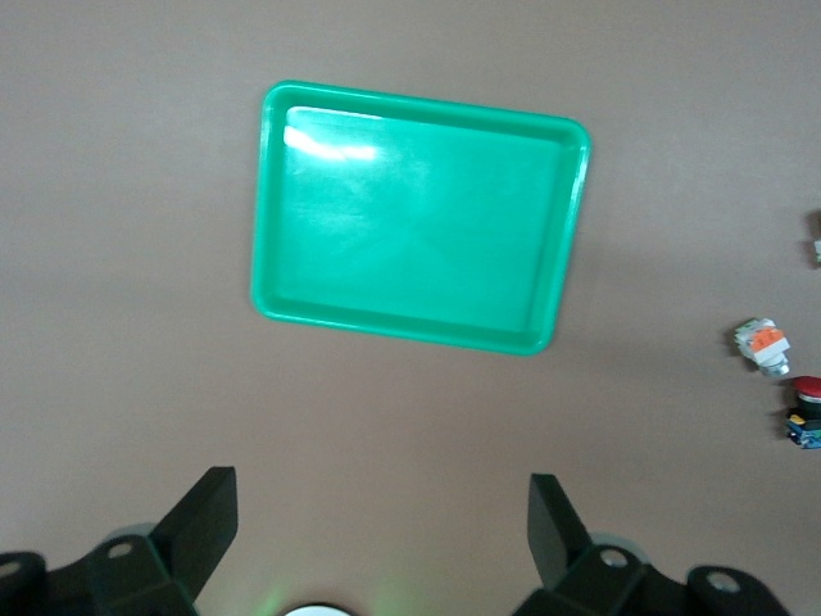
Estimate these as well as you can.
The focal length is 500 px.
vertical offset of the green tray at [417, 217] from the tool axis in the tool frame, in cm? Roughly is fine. 13 cm up
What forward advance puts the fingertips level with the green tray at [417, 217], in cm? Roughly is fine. about 40 cm
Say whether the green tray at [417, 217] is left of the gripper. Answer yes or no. no
